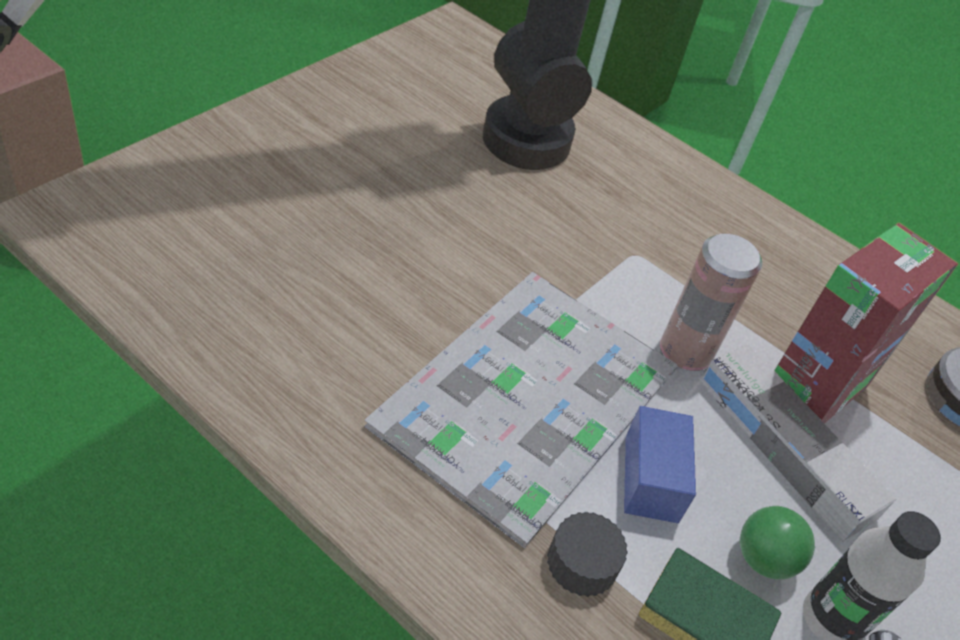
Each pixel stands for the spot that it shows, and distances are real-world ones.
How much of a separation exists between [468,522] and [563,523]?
3.01 inches

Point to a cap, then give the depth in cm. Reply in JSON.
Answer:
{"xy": [587, 553], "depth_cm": 71.1}

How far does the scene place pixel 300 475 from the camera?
29.61 inches

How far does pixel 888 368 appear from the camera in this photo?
93.1cm

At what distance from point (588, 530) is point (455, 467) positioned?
0.12 m

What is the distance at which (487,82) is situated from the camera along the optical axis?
45.53 inches

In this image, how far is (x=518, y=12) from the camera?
2383mm

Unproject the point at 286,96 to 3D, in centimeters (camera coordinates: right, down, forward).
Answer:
(-22.1, -25.5, 107.7)

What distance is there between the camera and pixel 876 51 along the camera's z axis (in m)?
2.71

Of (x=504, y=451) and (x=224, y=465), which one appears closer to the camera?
(x=504, y=451)

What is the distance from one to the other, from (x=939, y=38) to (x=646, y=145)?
7.086 feet

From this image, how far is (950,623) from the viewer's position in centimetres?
75.1

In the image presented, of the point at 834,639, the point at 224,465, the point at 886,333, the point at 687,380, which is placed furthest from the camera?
the point at 224,465

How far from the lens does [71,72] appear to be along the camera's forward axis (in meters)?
2.09

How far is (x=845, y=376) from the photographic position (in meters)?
0.80

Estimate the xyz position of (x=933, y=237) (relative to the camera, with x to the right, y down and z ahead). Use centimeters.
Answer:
(103.9, -18.9, 216.5)

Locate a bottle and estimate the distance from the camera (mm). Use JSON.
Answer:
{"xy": [871, 578], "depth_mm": 657}

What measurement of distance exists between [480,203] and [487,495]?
1.194ft

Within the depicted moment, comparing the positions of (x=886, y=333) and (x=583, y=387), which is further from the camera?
(x=583, y=387)
